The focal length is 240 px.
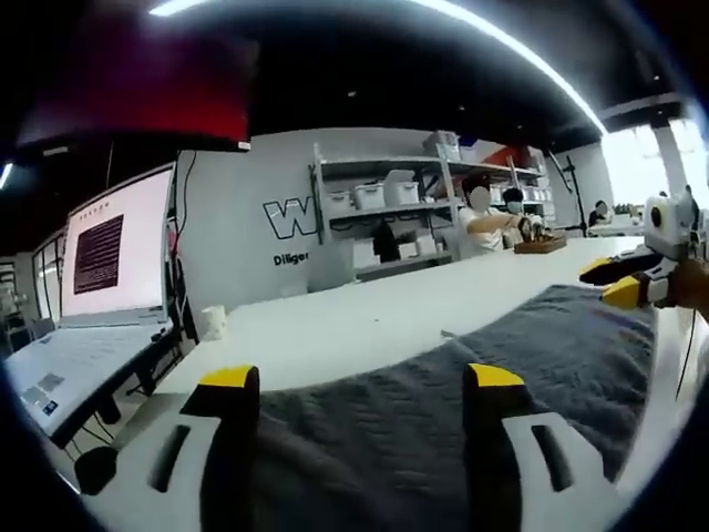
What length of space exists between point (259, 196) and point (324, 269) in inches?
51.22

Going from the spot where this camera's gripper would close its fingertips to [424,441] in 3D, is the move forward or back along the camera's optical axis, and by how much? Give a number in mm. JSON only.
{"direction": "forward", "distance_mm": 39}

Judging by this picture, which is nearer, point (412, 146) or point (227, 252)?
point (227, 252)

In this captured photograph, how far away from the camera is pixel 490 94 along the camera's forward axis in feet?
7.784

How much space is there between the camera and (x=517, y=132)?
329.8cm

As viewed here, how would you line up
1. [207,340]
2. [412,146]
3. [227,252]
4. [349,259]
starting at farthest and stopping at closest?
1. [412,146]
2. [227,252]
3. [349,259]
4. [207,340]

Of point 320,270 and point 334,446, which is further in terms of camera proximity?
point 320,270

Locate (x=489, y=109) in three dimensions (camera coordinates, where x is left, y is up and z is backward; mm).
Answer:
(-2129, 2557, -2736)

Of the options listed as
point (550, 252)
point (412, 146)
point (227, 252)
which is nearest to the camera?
point (550, 252)

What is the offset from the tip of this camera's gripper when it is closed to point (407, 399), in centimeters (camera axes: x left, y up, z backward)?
(-5.8, -10.2, -11.0)

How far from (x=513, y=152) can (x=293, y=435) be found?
531.7cm

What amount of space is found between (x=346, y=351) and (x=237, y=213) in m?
2.657

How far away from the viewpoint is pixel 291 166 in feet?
8.756

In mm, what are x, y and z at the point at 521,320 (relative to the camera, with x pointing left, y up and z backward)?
(-307, -103, -355)

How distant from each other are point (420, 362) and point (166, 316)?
1.191ft

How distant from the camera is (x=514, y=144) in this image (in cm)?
376.4

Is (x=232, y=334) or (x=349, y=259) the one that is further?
(x=349, y=259)

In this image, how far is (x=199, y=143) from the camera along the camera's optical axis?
32.0 cm

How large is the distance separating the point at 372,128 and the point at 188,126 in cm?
325.8

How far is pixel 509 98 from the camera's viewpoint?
2.369m

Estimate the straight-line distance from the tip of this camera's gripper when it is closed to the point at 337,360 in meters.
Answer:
0.274

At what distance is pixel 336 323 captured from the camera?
583 mm

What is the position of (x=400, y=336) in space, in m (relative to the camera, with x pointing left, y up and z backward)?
(-0.081, -0.135, -0.432)

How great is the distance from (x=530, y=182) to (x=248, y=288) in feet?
17.060

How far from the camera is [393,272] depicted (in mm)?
2758

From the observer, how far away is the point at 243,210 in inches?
99.32

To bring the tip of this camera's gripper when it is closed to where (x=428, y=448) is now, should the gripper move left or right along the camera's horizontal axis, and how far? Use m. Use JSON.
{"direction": "right", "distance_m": 0.064}
